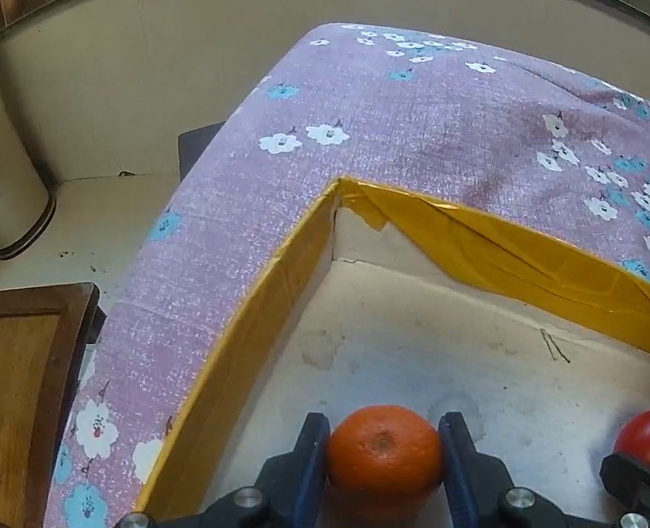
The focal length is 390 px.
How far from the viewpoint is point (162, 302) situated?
16.2cm

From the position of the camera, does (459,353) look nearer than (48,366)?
Yes

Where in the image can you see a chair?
(3,393)

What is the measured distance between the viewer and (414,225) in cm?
14.6

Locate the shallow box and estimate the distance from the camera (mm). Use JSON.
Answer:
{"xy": [287, 267], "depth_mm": 127}

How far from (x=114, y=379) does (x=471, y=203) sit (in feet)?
0.640

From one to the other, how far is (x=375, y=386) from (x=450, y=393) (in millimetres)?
28

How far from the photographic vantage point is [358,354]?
0.142 m

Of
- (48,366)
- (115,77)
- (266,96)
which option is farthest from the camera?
(115,77)

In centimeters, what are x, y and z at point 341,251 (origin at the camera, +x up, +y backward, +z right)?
(0.5, -16.6, 0.7)

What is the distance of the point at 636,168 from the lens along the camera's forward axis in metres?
0.247

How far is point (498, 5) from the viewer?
31.00 inches

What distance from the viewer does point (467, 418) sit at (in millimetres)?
125

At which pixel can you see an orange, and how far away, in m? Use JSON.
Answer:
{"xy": [385, 456], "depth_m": 0.092}

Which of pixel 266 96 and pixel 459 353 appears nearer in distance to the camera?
pixel 459 353

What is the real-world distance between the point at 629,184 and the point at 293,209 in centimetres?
25.3

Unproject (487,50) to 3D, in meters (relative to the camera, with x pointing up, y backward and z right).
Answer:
(0.249, -0.363, 0.169)

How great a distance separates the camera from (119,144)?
4.434 ft

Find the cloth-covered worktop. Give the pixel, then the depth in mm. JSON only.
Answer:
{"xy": [451, 96], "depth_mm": 271}

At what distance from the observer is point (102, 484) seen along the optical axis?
0.112 meters

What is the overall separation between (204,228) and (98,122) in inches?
58.02
